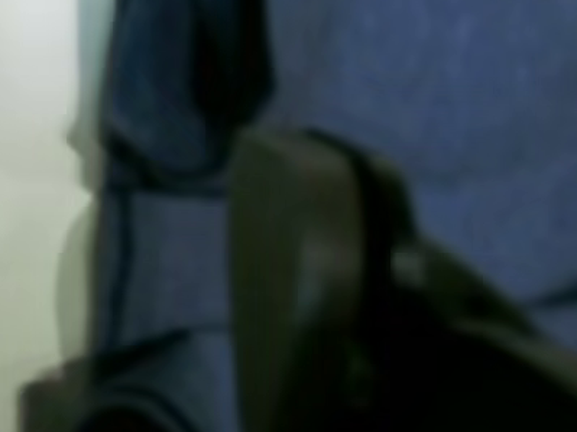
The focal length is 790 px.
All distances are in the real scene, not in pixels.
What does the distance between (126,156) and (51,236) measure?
2.4 cm

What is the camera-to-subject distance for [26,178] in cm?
15.3

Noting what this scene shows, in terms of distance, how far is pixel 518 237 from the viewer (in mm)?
273

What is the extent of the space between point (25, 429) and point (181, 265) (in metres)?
0.051

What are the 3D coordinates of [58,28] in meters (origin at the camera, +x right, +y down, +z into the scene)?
(-0.046, -0.038, 0.153)

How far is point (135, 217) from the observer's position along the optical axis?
0.565 ft

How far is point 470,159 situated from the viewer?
24.4cm

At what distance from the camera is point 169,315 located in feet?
0.601

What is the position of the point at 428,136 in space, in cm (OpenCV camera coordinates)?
(3.7, -2.2, 23.2)

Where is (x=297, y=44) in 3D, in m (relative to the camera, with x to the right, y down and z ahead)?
(0.001, -0.041, 0.194)

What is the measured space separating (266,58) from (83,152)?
51 mm

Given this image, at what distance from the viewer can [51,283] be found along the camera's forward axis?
0.529 ft

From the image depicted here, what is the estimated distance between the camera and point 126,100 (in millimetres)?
164

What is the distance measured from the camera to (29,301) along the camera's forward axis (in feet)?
0.521

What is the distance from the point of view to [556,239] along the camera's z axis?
287 millimetres
